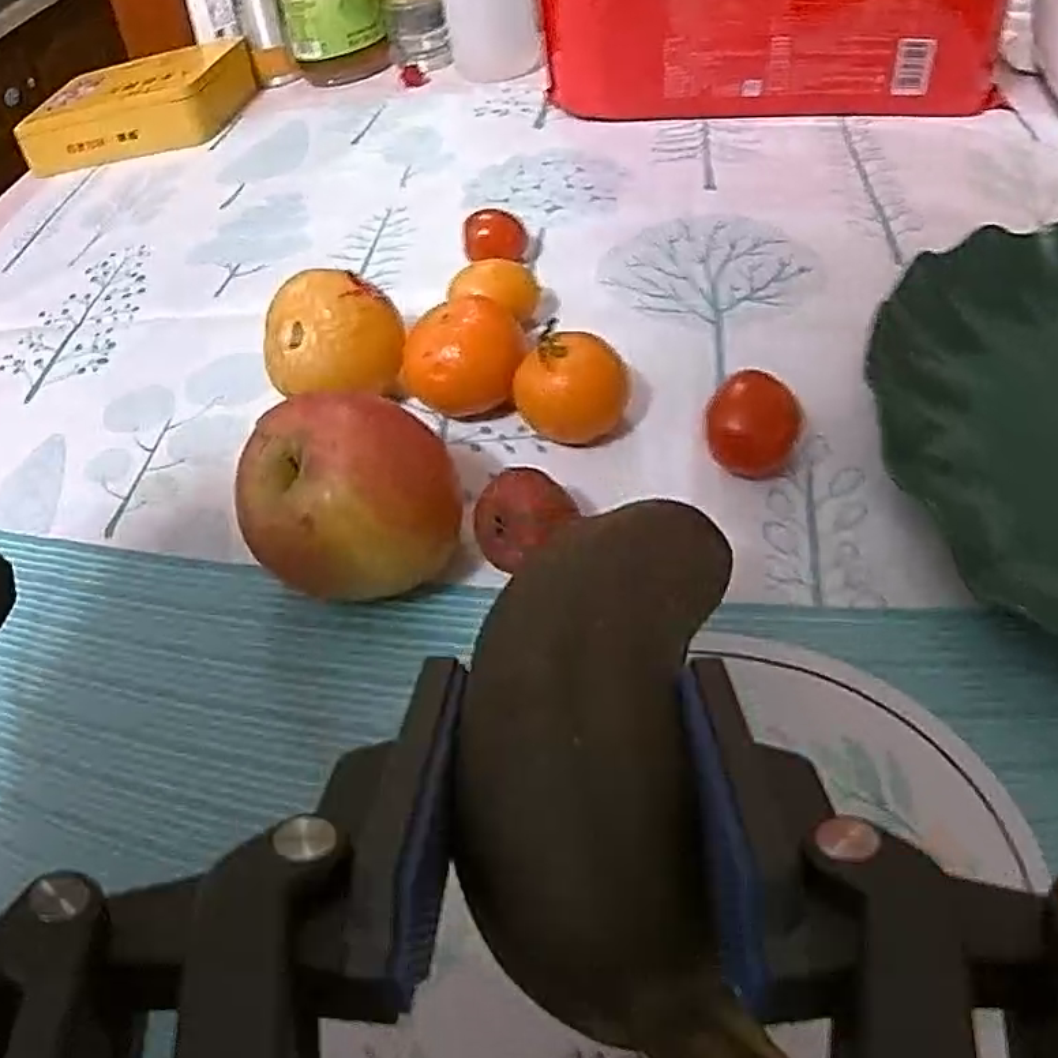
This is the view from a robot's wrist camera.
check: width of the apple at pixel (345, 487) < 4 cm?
No.

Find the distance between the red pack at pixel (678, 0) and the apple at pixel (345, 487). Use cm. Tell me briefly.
Looks like 33.2 cm.

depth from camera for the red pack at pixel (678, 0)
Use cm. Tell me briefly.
About 39.7 cm from the camera.

